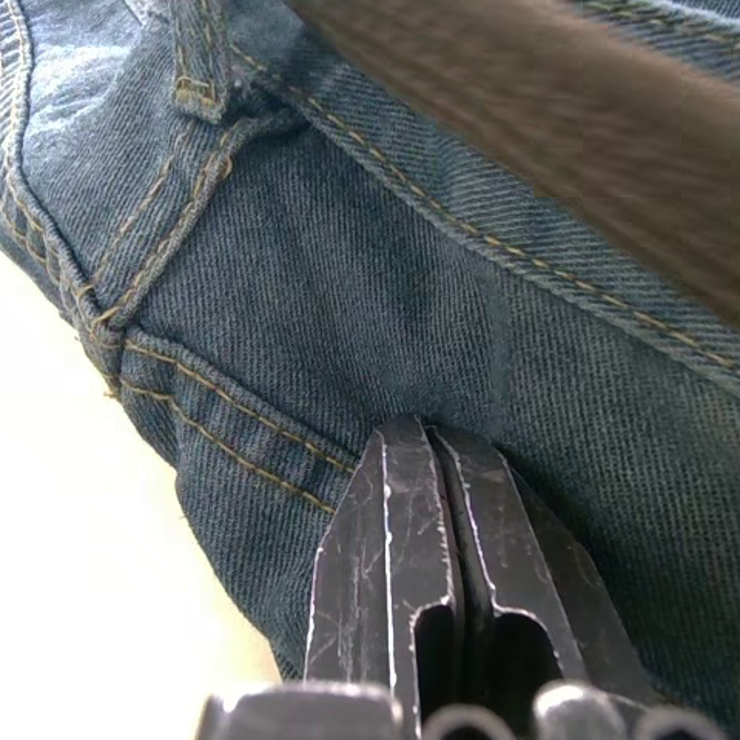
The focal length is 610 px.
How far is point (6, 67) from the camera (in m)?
0.14
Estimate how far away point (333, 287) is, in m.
0.10
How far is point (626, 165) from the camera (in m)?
0.07
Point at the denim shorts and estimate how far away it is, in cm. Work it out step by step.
Position in the image: (284, 262)
Edges: (216, 573), (499, 170)
Apparent size = √((499 - 216)² + (573 - 170)²) = 492 px
Physical size ≈ 7.3 cm
Depth = focal length × physical size / apparent size = 610 × 7.3 / 492 = 9.1 cm
